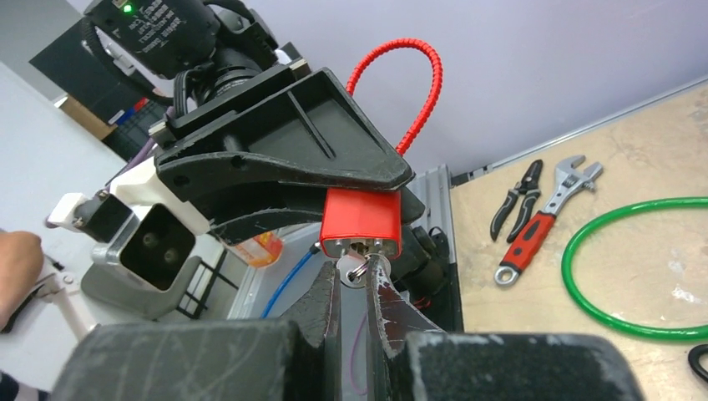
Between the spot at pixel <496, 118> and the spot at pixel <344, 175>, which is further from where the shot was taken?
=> The spot at pixel <496, 118>
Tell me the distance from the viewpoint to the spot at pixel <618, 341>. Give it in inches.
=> 15.3 inches
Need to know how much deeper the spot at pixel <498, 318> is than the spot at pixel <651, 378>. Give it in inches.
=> 5.3 inches
